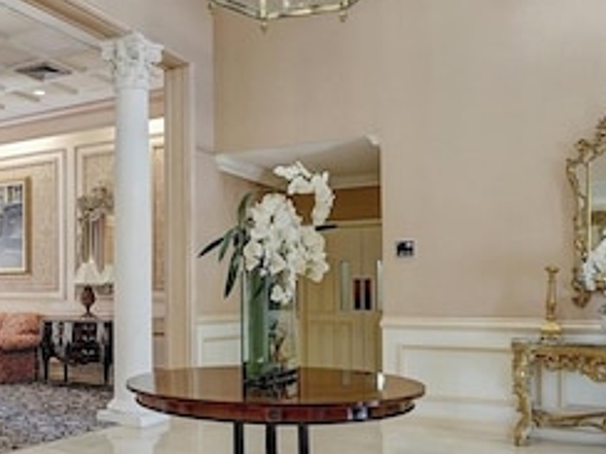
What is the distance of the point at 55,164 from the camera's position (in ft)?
31.4

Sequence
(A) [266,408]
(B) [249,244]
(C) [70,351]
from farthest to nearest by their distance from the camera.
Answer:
(C) [70,351] → (B) [249,244] → (A) [266,408]

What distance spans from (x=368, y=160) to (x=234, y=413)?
5.17 metres

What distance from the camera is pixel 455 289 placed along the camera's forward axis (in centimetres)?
631

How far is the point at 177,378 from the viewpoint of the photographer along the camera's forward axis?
3.38 m

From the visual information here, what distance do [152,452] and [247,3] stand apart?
288 centimetres

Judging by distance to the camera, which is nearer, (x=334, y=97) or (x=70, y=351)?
(x=334, y=97)

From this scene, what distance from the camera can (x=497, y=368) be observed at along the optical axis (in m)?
6.12

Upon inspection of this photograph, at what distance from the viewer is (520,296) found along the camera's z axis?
242 inches

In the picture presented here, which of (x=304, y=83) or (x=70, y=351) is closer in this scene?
(x=304, y=83)

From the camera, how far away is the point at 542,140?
6215 mm

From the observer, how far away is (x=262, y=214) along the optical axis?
10.8 feet

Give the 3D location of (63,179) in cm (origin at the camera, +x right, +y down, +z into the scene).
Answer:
(-318, -66, 948)

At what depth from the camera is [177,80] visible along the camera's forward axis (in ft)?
22.3

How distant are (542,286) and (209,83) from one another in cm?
339

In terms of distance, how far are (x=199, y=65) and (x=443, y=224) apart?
2595mm

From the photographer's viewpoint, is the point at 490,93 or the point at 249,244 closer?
the point at 249,244

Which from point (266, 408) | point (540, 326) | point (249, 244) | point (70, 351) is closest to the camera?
point (266, 408)

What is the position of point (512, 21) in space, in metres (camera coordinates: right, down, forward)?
(1.50, -1.54, 6.38)

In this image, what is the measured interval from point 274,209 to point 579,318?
3.44 meters

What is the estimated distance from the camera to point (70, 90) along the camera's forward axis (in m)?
8.42

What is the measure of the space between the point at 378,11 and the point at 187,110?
1.78 m

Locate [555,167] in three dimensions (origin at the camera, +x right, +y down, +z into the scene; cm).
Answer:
(178, -41, 617)
